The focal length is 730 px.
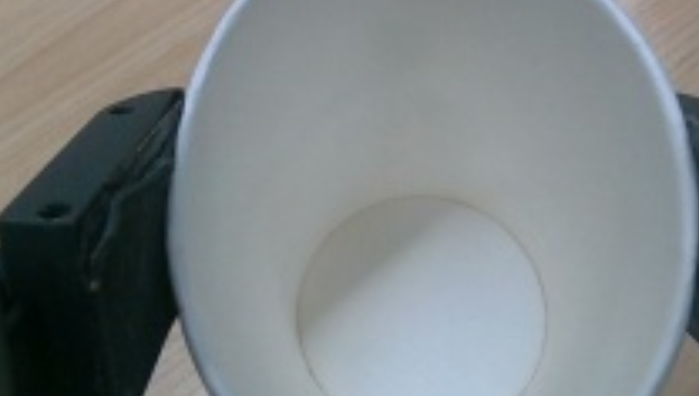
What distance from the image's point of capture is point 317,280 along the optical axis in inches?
5.47

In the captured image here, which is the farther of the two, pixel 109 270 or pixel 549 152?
pixel 549 152

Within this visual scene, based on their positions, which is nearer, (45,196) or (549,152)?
(45,196)

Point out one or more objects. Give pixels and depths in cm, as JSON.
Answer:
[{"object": "single white paper cup", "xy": [435, 253], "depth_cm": 13.6}]

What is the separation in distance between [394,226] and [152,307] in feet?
0.208

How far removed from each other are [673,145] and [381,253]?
0.063 m

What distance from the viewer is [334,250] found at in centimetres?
14.1

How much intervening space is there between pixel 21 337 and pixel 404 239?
7.8 centimetres

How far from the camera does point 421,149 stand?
13.1 centimetres

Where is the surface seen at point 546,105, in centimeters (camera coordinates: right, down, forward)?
(3.0, -1.4, 10.9)

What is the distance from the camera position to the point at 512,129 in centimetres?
11.8

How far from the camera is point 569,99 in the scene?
104 mm

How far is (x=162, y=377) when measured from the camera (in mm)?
170

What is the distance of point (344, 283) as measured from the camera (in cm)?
13.8

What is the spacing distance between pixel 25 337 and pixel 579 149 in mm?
76

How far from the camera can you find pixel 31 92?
20.7 centimetres

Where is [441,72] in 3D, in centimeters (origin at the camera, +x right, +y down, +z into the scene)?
(1.5, -2.0, 11.6)
